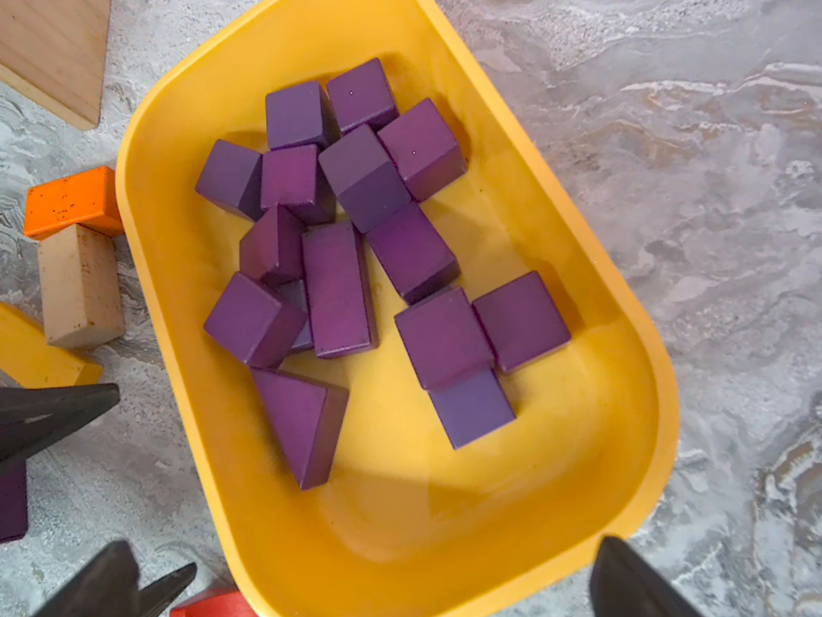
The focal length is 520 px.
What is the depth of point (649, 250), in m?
0.228
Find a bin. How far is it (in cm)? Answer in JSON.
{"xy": [335, 285], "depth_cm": 25.0}
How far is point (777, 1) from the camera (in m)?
0.235
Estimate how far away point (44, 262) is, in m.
0.299
